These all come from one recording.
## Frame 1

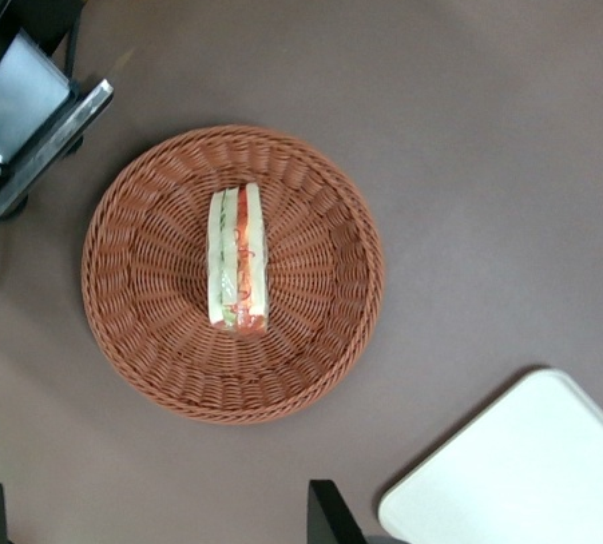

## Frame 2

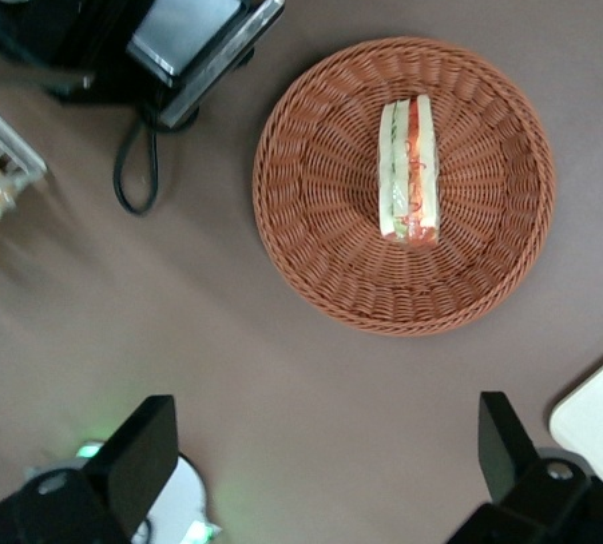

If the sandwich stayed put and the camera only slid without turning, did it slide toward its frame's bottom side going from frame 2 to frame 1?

No.

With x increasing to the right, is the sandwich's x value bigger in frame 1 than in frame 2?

No.

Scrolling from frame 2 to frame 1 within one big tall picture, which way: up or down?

Up.

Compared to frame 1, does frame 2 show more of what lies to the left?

Yes.

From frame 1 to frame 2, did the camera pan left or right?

Left.

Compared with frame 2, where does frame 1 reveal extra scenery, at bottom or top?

Top.

